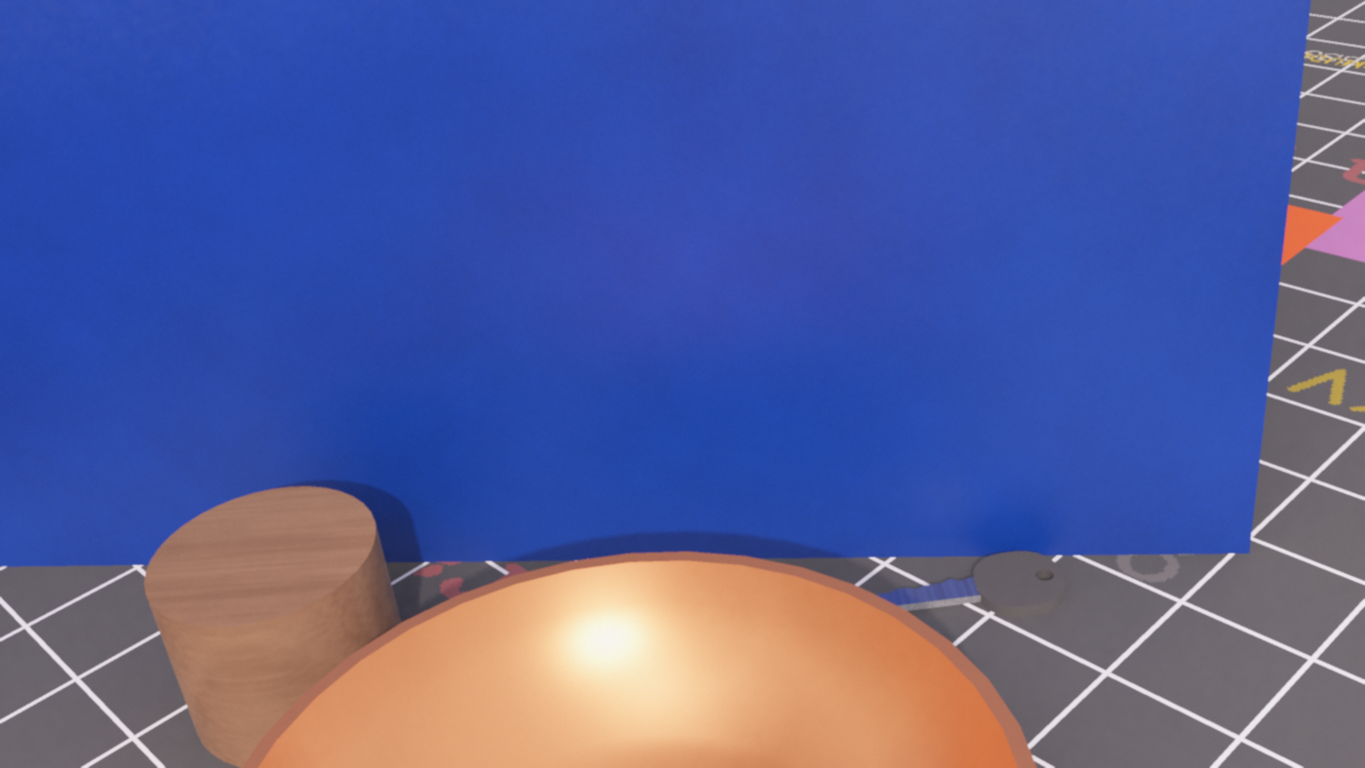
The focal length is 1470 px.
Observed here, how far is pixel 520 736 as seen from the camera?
0.292 m

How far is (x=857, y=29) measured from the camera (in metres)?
0.284

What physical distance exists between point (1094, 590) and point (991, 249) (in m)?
0.084

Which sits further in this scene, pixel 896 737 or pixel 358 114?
pixel 358 114

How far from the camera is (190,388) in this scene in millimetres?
348

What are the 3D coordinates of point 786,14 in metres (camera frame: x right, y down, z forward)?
(0.020, -0.072, 0.284)

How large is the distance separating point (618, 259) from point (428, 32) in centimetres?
6.1

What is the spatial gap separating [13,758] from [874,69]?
23.5 cm

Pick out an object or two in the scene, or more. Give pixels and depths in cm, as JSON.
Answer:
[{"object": "cylinder", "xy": [266, 605], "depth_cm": 29.4}]

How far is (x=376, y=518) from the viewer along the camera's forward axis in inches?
14.23

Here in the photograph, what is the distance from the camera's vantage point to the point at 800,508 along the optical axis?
1.130 feet

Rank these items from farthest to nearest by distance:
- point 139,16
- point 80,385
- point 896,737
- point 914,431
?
point 80,385 → point 914,431 → point 139,16 → point 896,737

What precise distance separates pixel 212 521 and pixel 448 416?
0.057m

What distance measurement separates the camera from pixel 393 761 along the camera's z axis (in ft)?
0.918

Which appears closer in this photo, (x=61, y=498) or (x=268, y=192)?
(x=268, y=192)

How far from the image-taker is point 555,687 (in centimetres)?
29.6

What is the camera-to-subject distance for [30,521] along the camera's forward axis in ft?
1.232

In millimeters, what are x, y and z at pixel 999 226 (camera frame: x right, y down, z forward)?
(65, -32, 302)
